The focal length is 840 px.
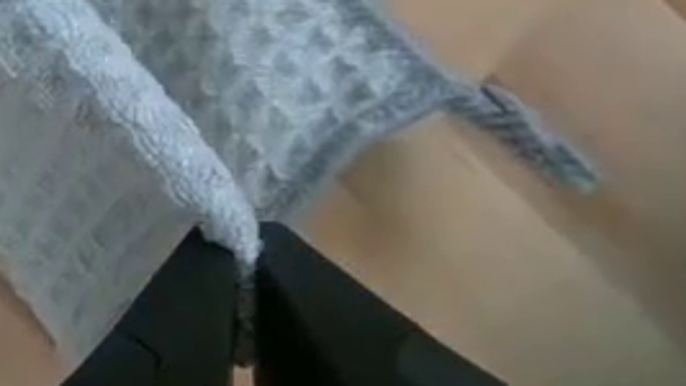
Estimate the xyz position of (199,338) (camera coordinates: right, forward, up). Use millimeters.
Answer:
(-13, 73, -13)

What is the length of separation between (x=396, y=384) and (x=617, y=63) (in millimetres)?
118

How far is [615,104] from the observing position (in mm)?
170

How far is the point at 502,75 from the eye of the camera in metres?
0.168

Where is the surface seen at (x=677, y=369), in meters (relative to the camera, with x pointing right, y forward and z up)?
(0.062, 0.180, -0.033)

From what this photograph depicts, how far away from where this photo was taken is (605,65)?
0.169 m

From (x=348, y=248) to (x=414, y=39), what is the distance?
43 mm

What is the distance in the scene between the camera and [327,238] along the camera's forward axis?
0.171 metres

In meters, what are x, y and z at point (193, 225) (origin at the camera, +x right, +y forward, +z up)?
(-0.020, 0.112, -0.004)

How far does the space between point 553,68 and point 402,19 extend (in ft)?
0.098

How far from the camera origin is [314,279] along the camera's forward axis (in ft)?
0.293

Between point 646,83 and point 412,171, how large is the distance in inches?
1.80

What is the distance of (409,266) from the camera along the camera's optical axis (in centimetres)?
17.3

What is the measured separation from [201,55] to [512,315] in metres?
0.079

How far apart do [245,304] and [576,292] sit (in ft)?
0.335

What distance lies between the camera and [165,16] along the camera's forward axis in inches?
6.04

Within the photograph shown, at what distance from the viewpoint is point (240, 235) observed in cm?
10.1

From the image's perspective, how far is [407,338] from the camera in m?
0.077
